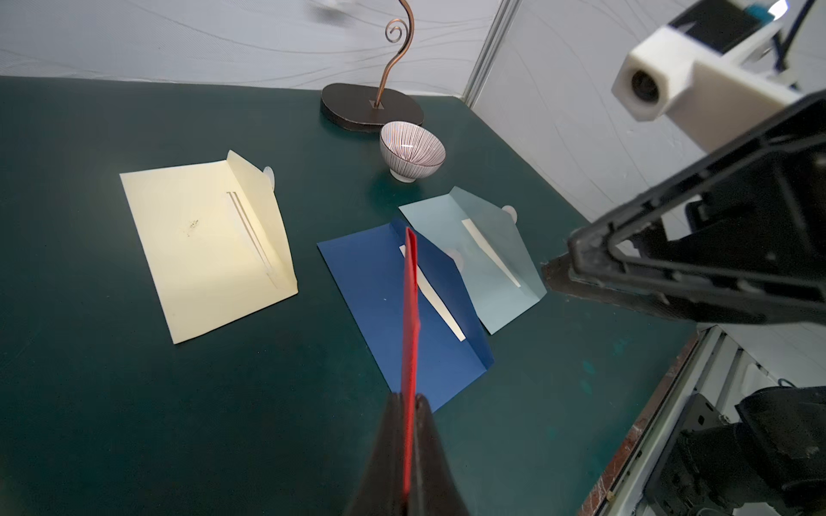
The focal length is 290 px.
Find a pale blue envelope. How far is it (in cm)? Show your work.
Position in the image: (478, 259)
Edges: (446, 194), (529, 308)
Size in pixels = sqrt((529 - 446)^2 + (308 - 194)^2) = 141 px
Actual size: about 21.7 cm
Depth = focal length * actual size / size in pixels = 290 * 21.7 / 141 = 44.6 cm
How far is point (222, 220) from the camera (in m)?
0.335
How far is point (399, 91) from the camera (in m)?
0.705
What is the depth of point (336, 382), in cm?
27.1
